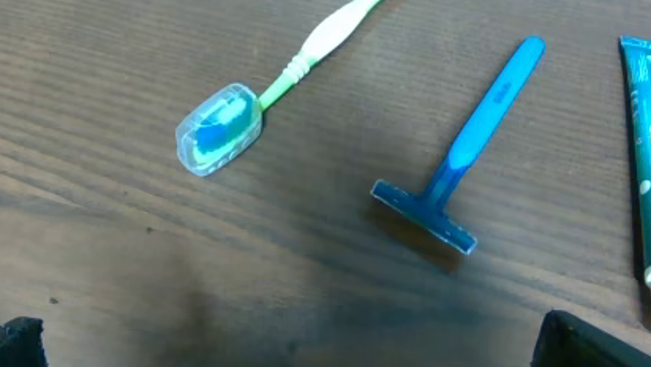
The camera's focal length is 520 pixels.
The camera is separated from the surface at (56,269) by 18.3 cm.
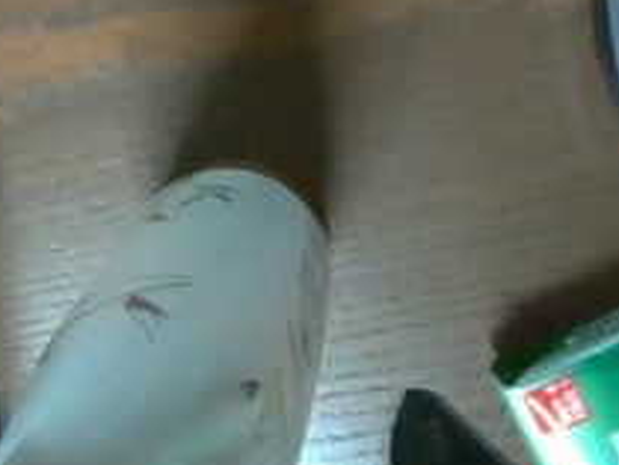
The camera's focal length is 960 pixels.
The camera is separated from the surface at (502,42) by 24.9 cm.
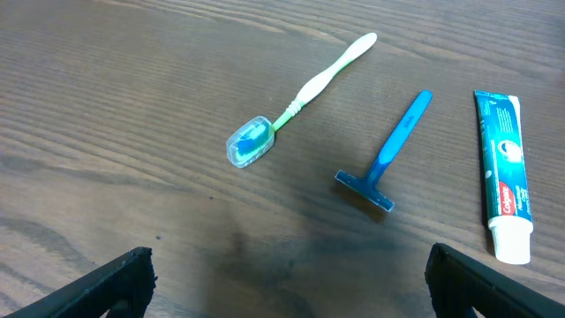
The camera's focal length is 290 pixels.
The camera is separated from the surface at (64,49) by 27.0 cm.
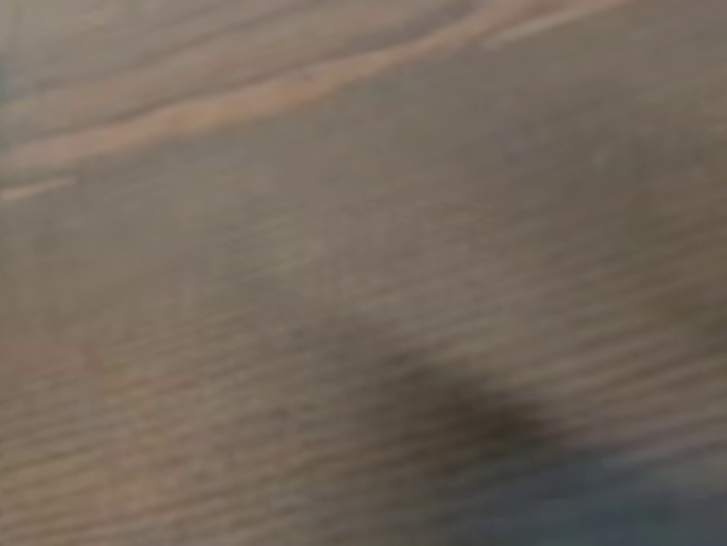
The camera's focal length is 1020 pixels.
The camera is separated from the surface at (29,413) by 27.7 cm.
